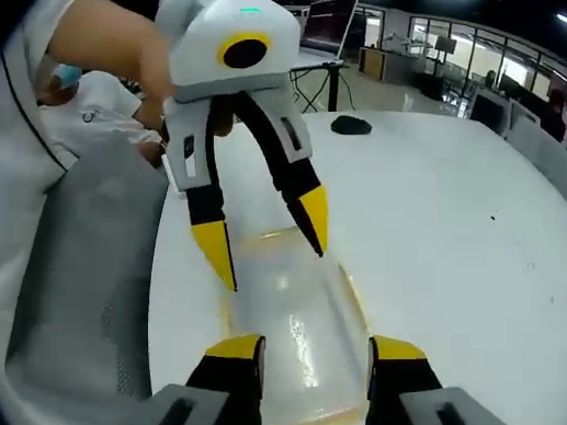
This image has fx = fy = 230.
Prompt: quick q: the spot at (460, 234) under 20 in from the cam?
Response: Yes.

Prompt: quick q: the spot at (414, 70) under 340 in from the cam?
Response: Yes.

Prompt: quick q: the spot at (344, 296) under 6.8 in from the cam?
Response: No.

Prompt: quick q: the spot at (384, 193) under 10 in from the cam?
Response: No.

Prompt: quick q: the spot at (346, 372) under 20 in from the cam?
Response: Yes.

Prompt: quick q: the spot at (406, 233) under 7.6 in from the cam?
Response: No.

